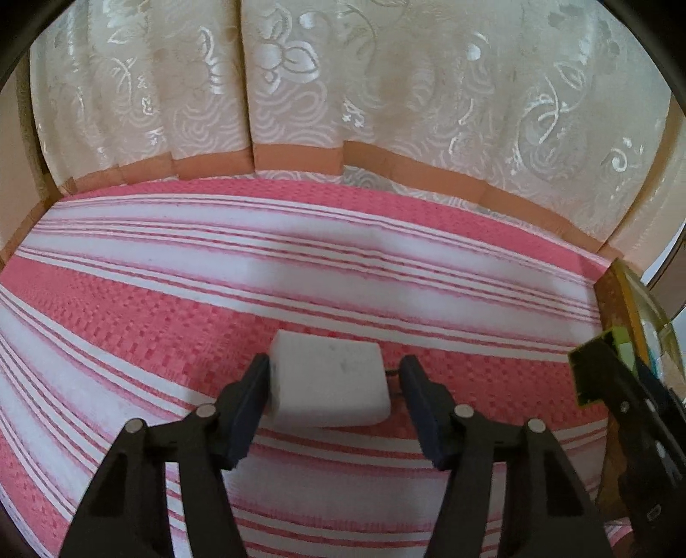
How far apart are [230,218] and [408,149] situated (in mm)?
178

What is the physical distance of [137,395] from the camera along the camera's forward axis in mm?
102

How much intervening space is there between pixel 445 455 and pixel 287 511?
0.073 m

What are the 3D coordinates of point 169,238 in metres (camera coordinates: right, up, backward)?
(-0.135, 0.045, -0.180)

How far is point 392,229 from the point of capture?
0.208 m

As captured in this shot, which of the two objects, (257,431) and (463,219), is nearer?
(257,431)

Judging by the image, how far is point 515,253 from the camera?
214 mm

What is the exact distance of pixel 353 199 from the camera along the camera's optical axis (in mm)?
230

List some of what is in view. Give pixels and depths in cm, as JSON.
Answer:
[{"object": "white block", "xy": [330, 378], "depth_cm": 10.1}]

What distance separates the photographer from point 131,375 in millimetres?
108

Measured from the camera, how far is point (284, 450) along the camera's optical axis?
0.101 m

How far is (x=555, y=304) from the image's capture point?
178 mm

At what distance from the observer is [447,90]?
15.9 centimetres

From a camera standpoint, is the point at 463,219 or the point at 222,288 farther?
the point at 463,219

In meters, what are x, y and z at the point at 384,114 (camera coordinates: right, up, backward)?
(0.046, 0.167, -0.201)

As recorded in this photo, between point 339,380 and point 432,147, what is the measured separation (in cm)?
22.4

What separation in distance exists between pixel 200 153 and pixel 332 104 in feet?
0.468

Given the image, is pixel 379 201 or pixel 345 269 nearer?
pixel 345 269
